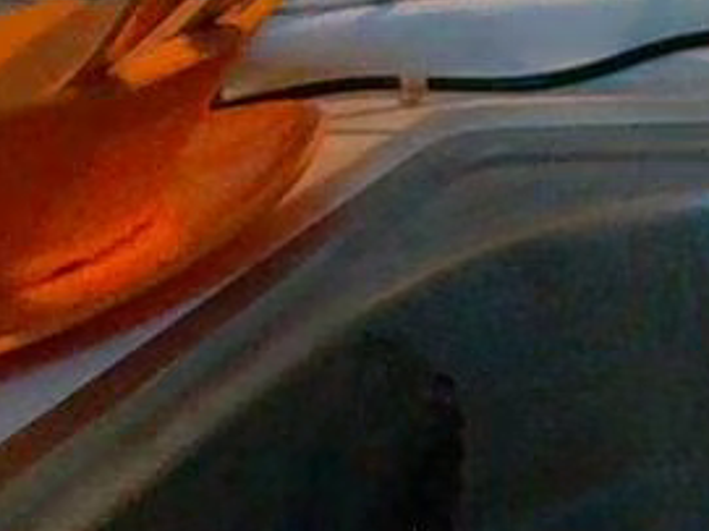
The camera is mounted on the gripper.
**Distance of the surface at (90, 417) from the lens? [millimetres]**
I'd estimate 235 millimetres.

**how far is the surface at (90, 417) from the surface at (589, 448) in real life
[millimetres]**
Roughly 130 millimetres.

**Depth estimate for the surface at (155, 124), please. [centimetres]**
28.0 centimetres from the camera.

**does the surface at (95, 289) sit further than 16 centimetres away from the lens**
Yes.

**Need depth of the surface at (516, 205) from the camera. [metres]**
Maybe 0.294 metres.

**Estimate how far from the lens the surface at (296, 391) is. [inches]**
9.6 inches or so.

